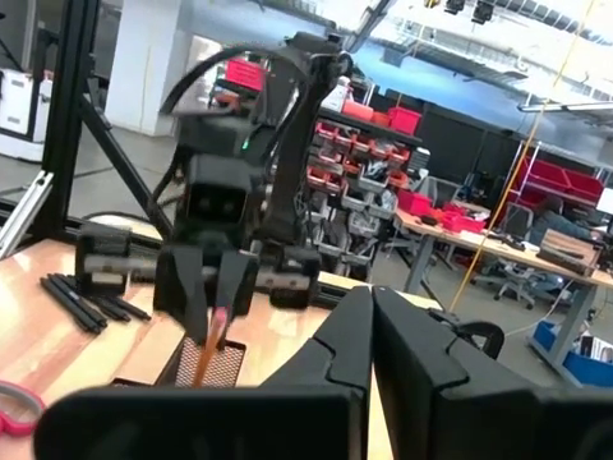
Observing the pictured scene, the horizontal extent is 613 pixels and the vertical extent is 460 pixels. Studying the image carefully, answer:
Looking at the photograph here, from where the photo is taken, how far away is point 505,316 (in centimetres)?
345.4

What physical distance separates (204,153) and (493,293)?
4206 millimetres

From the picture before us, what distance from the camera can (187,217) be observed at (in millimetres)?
334

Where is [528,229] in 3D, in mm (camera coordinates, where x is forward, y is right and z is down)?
(3193, 1779, -5)

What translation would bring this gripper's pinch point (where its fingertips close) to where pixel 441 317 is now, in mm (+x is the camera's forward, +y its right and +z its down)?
(671, 244, 150)

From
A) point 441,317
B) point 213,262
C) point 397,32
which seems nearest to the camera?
point 213,262

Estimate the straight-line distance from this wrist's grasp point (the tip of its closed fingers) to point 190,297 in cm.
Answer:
20.2

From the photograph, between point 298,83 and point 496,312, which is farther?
point 496,312

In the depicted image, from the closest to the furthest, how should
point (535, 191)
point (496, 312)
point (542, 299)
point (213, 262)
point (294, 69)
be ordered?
point (213, 262), point (294, 69), point (496, 312), point (542, 299), point (535, 191)

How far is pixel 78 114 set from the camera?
64.7 centimetres

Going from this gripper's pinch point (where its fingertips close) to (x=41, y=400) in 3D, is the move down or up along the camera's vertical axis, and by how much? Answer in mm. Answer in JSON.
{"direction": "down", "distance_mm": 129}

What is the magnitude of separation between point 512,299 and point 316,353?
4.489m

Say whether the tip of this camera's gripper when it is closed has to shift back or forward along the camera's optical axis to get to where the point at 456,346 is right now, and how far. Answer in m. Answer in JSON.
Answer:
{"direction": "back", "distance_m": 0.041}

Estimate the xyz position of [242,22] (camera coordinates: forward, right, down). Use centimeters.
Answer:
(482.6, -74.2, -241.1)

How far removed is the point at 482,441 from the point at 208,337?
246 millimetres

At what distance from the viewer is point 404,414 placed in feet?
0.238

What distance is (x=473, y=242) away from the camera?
7.470 feet

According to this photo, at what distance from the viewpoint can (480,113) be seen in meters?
4.766

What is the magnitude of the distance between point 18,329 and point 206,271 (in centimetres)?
28.4

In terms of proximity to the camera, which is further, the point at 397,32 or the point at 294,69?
the point at 397,32

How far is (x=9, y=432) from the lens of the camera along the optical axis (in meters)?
0.334

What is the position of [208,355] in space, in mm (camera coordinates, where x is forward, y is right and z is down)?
(264, -62, 80)

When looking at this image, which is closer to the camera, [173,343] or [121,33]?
[173,343]

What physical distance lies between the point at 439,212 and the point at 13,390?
2.427 m

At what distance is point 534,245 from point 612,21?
2434 mm

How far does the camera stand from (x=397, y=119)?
2.324m

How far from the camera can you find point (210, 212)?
1.094ft
